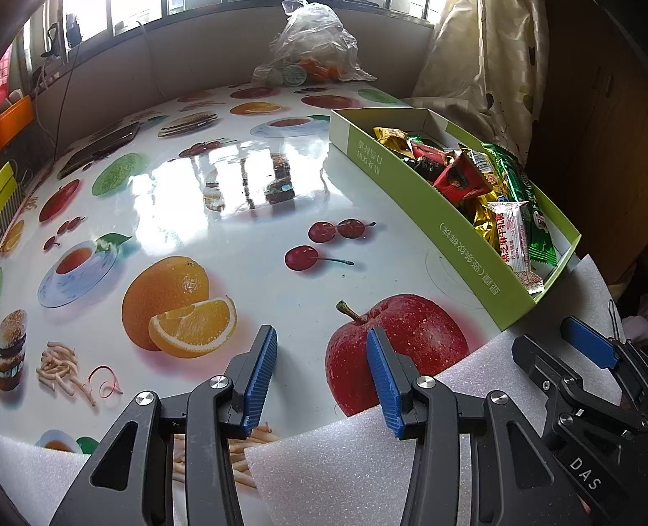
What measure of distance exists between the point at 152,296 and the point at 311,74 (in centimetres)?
49.7

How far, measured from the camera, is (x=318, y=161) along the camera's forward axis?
0.749ft

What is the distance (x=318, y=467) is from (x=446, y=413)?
0.205 feet

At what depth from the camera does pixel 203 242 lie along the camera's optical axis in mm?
161

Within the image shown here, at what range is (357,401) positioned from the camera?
0.359 ft

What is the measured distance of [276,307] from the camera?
0.14 meters

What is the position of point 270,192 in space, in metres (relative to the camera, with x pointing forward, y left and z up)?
(0.196, 0.042, 0.056)

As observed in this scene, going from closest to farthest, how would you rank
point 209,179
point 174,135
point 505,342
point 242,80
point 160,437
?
point 160,437, point 505,342, point 209,179, point 174,135, point 242,80

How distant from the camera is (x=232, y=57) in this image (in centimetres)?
40.9

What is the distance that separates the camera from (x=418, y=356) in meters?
0.12

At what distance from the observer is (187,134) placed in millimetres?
272

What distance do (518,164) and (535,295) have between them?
5.78 inches

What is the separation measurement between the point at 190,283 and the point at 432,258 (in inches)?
6.22

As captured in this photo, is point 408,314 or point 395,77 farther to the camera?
point 395,77

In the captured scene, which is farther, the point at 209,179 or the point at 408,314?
the point at 209,179

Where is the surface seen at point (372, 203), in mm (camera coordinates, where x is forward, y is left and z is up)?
(195, -38, 47)

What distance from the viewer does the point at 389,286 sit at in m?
0.15

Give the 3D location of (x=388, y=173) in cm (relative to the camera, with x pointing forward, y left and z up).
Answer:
(18.9, -5.1, 7.1)

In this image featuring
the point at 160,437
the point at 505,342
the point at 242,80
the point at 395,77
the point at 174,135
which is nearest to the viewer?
the point at 160,437

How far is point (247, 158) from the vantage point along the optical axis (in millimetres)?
229

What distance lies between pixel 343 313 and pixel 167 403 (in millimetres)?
98

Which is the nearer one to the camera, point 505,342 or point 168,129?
point 505,342

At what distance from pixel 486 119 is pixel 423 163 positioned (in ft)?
1.81
